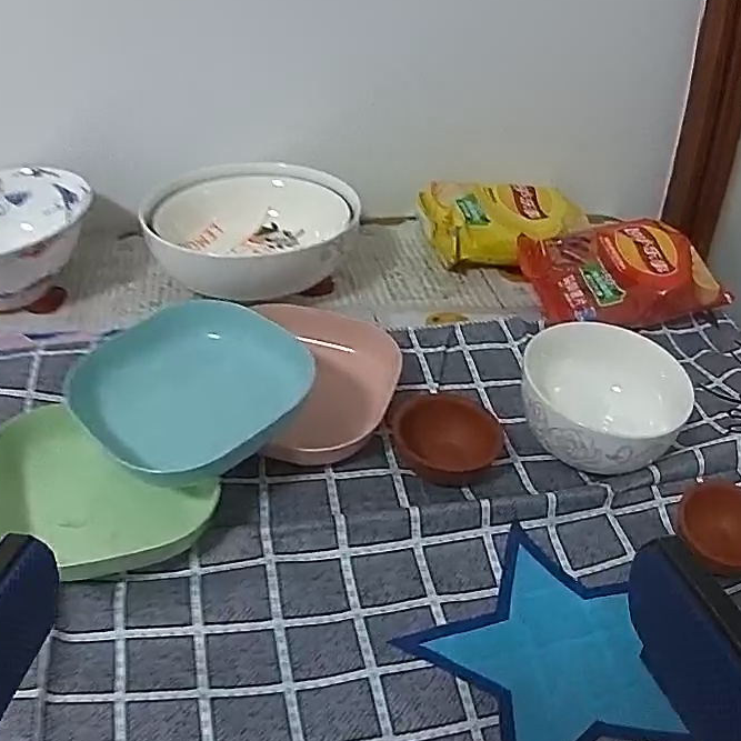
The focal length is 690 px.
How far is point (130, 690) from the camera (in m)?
0.30
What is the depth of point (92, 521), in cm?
38.0
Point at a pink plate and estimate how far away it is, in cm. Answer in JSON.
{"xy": [353, 353], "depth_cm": 51.3}
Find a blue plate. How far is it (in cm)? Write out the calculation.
Location: (192, 389)
Opposite edges: (109, 451), (273, 323)
Size in the image = sqrt((273 - 109)^2 + (451 - 323)^2) = 208 px
True size ≈ 13.5 cm
Distance = focal length * true size / size in the image = 690 * 13.5 / 208 = 44.8 cm
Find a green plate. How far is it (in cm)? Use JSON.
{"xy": [51, 484], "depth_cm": 39.9}
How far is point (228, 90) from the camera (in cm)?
63.1
